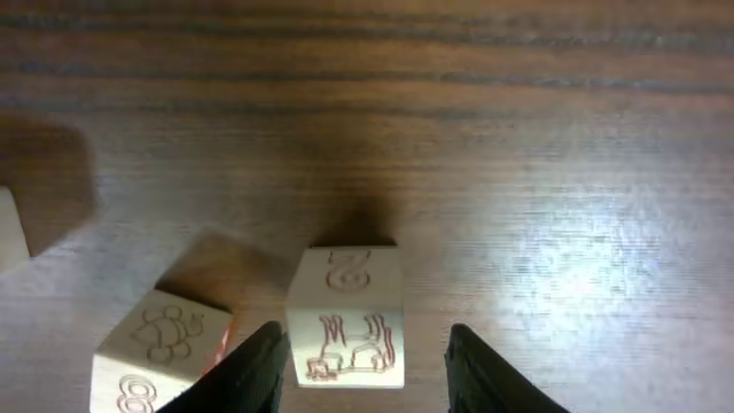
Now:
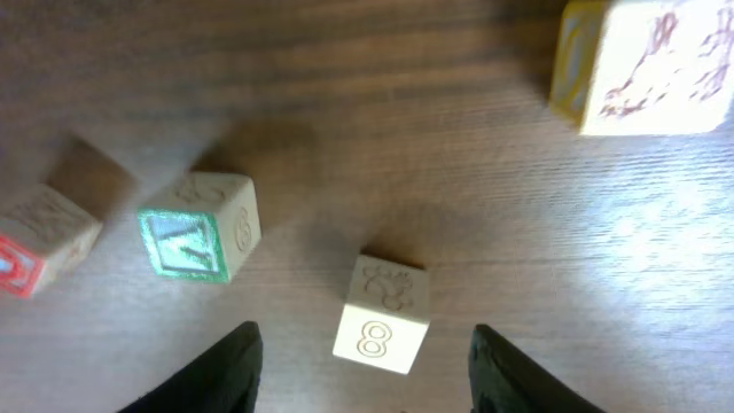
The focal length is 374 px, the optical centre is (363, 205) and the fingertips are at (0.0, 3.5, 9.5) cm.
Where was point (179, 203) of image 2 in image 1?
out of view
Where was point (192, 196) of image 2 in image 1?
out of view
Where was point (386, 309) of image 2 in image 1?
[149, 361]
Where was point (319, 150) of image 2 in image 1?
[93, 162]
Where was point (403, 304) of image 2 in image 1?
[175, 356]
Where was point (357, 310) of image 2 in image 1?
[110, 362]
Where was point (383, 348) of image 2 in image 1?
[149, 407]
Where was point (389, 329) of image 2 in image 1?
[152, 386]
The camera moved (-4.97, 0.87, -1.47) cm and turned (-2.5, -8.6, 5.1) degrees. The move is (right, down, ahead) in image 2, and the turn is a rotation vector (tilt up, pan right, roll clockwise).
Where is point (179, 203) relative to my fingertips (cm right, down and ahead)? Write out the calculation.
In image 1: out of view, so can't triangulate
Depth ≈ 12.6 cm
Right of the camera = (x - centre x) × depth / focal length = (179 - 363) × 12.6 / 374 = -6.2 cm
Down from the camera = (y - centre y) × depth / focal length = (203 - 205) × 12.6 / 374 = -0.1 cm
Offset = (right, down, depth) - fingertips = (-6.2, -0.1, 12.6) - (0.0, 3.5, 9.5) = (-6.2, -3.6, 3.1) cm
Between the fingers? no
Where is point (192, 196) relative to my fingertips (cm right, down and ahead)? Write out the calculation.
In image 1: out of view, so can't triangulate
Depth ≈ 13.0 cm
Right of the camera = (x - centre x) × depth / focal length = (192 - 363) × 13.0 / 374 = -5.9 cm
Down from the camera = (y - centre y) × depth / focal length = (196 - 205) × 13.0 / 374 = -0.3 cm
Offset = (right, down, depth) - fingertips = (-5.9, -0.3, 13.0) - (0.0, 3.5, 9.5) = (-5.9, -3.8, 3.5) cm
Between the fingers? no
